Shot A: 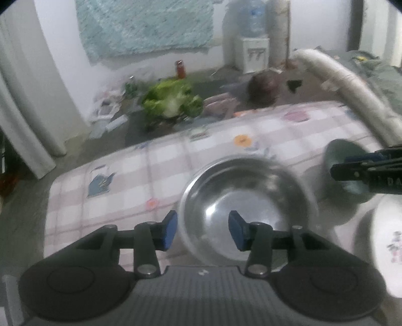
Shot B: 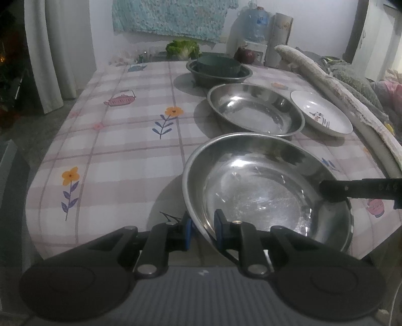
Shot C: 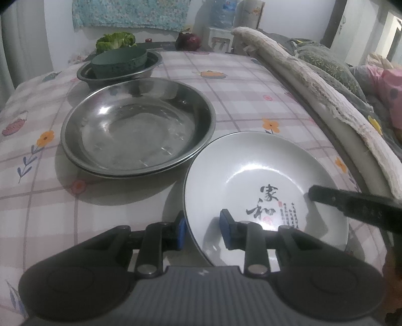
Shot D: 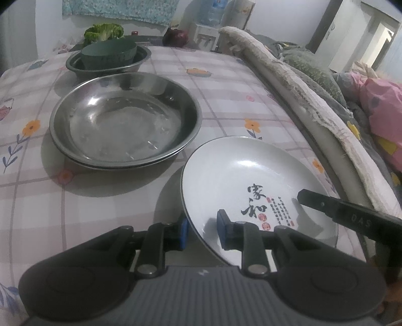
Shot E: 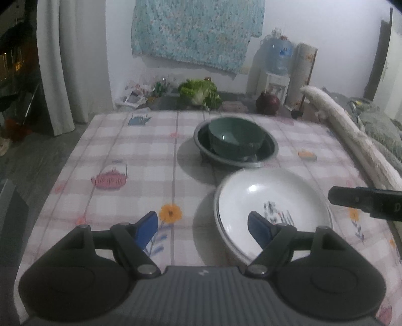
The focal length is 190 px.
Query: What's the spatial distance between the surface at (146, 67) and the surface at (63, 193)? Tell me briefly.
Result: Estimated: 203.2 centimetres.
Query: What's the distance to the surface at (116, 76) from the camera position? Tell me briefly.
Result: 151.1 centimetres.
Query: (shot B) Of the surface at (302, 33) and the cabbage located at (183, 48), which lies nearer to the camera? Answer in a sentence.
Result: It looks like the cabbage located at (183, 48) is nearer.
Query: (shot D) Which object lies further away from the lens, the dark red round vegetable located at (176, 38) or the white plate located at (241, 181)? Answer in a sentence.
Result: It would be the dark red round vegetable.
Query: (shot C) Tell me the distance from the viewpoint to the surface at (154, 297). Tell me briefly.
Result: Looks like 4.6 centimetres.
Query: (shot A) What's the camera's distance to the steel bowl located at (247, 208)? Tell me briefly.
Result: Close to 25.5 centimetres.
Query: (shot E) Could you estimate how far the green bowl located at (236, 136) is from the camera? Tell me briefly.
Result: 41.8 centimetres or so.
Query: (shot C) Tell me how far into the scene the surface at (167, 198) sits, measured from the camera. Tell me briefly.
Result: Estimated at 19.0 centimetres.
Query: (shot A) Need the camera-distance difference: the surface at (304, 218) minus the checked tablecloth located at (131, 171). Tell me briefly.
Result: -14.0 centimetres.
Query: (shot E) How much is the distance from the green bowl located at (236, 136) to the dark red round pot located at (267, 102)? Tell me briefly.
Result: approx 35.3 centimetres
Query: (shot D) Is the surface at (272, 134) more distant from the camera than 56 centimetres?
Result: No.
